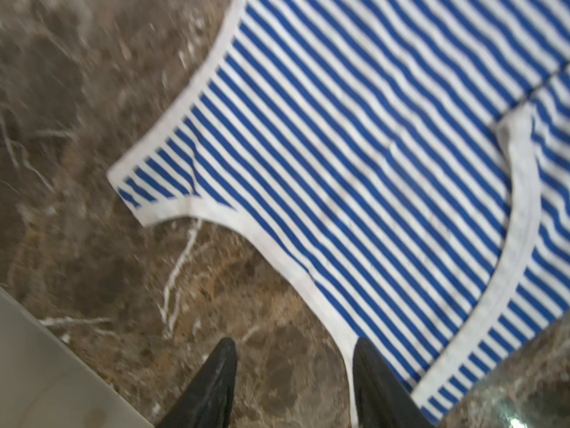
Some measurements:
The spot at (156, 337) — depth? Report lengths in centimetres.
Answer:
Maybe 19 cm.
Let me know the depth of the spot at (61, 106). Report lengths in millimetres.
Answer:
Roughly 182 mm.
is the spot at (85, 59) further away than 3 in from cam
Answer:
yep
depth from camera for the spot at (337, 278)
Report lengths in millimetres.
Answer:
160 mm, roughly.
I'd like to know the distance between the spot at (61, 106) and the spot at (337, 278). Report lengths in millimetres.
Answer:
About 231 mm apart.
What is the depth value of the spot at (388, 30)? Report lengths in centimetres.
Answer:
Around 14 cm.
